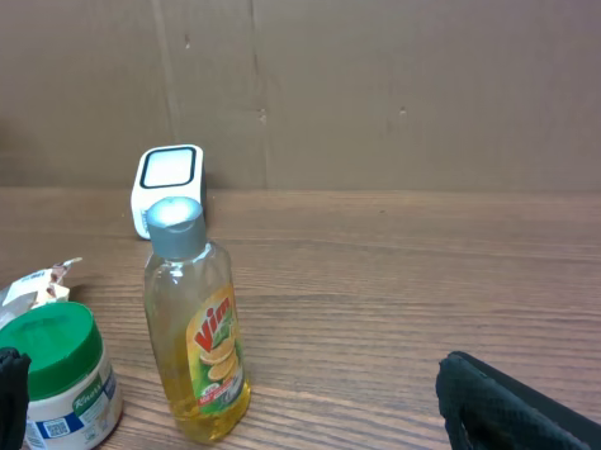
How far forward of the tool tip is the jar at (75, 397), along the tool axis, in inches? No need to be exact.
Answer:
4 in
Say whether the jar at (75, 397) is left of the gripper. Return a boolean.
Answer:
True
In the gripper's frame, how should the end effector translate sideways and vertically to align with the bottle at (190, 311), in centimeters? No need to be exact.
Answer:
3 cm left, then 7 cm down
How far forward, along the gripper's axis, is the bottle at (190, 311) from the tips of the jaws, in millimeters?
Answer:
113 mm
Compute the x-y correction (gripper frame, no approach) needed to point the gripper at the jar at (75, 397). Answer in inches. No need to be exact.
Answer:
4 in left, then 5 in down
